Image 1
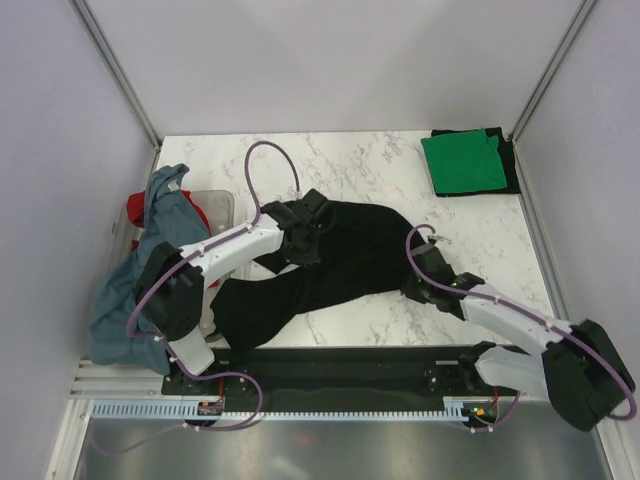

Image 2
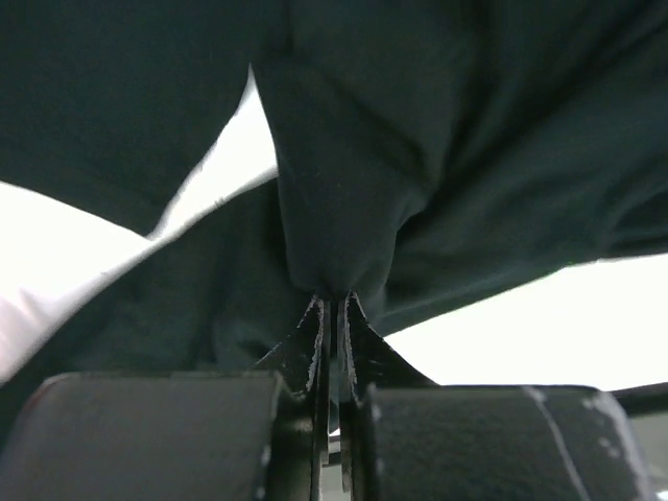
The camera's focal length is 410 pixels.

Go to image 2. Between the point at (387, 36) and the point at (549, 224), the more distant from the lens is the point at (549, 224).
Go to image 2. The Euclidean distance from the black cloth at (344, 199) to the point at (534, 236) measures 10.2cm.
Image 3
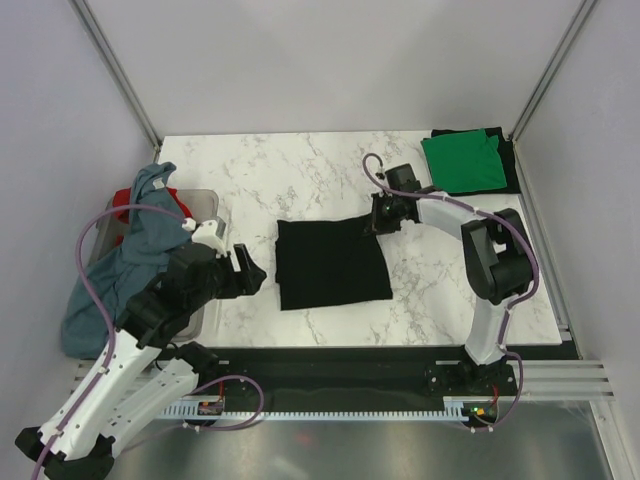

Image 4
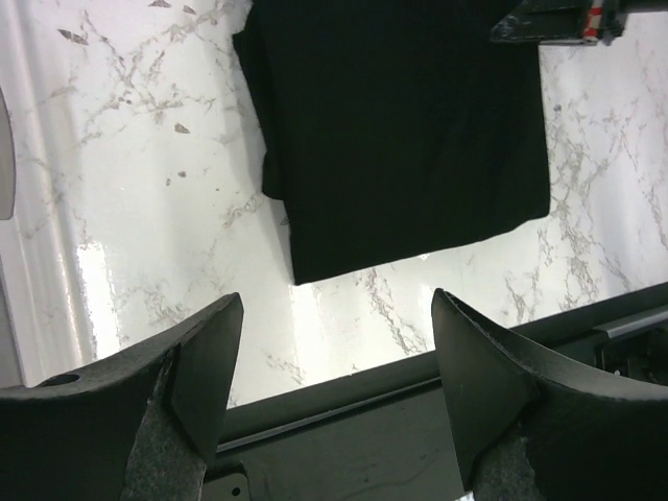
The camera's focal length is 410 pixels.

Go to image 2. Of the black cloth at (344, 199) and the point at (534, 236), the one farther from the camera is the point at (534, 236).
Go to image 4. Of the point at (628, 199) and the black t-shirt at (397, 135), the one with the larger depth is the point at (628, 199).
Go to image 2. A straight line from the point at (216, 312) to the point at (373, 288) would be 9.5cm long.
